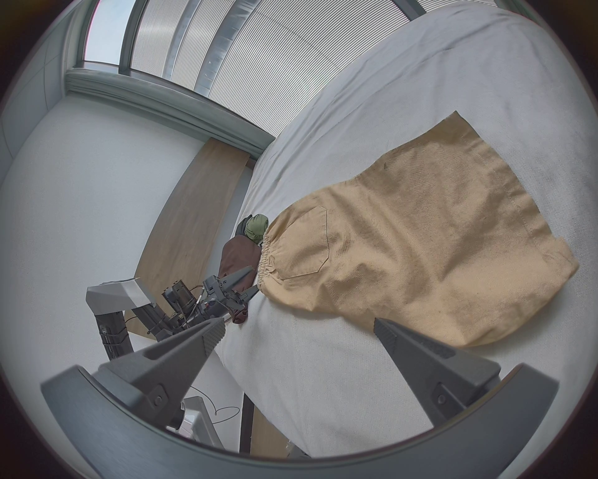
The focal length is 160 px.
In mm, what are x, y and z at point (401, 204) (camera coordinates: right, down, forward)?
(135, -46, 188)

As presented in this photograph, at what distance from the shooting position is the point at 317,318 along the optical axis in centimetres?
24.8

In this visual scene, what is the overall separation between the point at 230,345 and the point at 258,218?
0.472m

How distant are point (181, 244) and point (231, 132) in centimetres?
93.0

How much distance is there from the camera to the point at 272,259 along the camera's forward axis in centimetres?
35.9

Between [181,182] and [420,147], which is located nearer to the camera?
[420,147]

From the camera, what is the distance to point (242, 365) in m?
0.372

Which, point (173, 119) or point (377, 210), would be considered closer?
point (377, 210)

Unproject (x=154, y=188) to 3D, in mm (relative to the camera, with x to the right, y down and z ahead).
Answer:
(-982, -350, 845)

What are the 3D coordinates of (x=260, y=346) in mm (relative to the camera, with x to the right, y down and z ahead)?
(-90, 256, 340)

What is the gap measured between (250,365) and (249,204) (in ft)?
2.455

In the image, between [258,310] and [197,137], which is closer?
[258,310]

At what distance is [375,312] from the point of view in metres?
0.157

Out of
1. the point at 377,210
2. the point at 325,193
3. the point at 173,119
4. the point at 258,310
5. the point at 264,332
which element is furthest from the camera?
the point at 173,119

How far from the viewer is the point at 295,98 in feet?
3.072

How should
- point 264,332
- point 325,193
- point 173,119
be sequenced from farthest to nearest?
point 173,119, point 264,332, point 325,193

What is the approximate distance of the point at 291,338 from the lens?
0.274 meters

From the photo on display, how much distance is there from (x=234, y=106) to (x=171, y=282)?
1338 millimetres

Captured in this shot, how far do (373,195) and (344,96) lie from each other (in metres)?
0.507

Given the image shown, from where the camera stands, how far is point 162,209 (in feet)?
2.679

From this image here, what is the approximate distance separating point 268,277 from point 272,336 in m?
0.134

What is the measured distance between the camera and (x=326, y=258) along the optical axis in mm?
238

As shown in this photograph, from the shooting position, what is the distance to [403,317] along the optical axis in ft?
0.450
